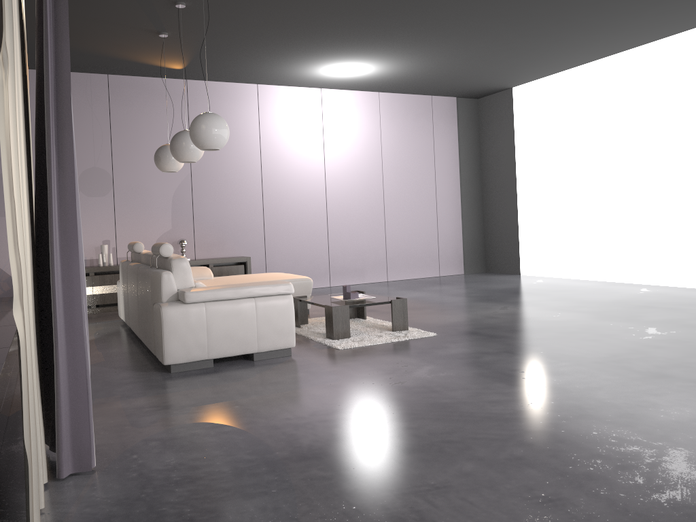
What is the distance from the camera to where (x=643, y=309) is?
5688mm

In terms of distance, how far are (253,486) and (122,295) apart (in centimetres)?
429

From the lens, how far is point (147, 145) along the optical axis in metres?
7.95

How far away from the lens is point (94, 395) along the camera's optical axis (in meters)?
3.50

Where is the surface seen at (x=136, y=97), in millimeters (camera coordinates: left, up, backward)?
(2767, 1753, -7894)

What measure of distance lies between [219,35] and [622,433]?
17.9 feet

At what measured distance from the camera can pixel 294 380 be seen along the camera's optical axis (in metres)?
3.65

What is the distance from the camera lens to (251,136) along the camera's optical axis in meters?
8.58

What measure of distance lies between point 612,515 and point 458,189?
28.0 ft

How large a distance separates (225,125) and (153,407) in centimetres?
227

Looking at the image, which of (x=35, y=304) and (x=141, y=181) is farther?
(x=141, y=181)

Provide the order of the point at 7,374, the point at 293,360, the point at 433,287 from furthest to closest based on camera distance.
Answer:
1. the point at 433,287
2. the point at 293,360
3. the point at 7,374

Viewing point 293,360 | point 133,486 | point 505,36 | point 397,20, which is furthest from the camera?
point 505,36

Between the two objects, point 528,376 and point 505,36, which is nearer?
point 528,376

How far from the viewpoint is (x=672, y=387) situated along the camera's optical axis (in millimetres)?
3140

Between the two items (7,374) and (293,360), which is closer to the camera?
(7,374)

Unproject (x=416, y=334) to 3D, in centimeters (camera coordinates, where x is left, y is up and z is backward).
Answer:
(-56, -84, -490)

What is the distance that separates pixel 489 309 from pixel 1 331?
4.31m

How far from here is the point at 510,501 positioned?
196 cm

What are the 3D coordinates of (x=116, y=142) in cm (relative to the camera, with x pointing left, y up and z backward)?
(299, 115, -778)

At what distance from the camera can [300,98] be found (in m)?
8.92

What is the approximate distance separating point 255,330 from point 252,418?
128 centimetres

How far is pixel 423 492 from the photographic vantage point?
6.75 ft
